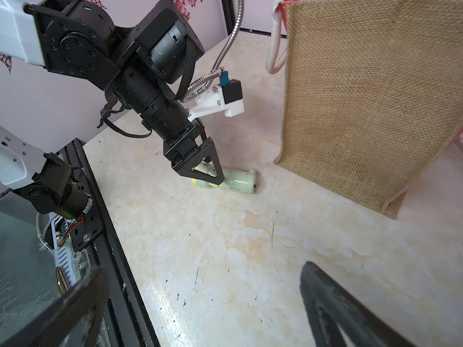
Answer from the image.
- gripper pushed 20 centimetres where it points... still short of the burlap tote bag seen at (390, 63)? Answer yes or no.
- no
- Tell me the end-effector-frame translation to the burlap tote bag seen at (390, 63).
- The hand-frame displacement from the fingertips to the burlap tote bag seen at (390, 63) is 0.178 metres to the right, 0.084 metres up and 0.149 metres forward.
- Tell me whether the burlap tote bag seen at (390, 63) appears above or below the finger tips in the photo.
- The burlap tote bag seen at (390, 63) appears above the finger tips in the photo.
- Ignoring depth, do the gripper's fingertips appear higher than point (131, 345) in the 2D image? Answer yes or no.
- Yes.
